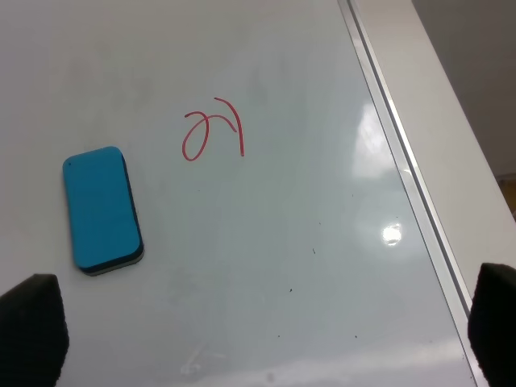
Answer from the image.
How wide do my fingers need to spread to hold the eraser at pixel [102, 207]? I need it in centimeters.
5.2 centimeters
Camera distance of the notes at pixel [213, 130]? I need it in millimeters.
458 millimeters
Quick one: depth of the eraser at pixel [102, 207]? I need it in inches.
15.7 inches
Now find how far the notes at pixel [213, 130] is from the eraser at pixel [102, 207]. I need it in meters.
0.126 meters
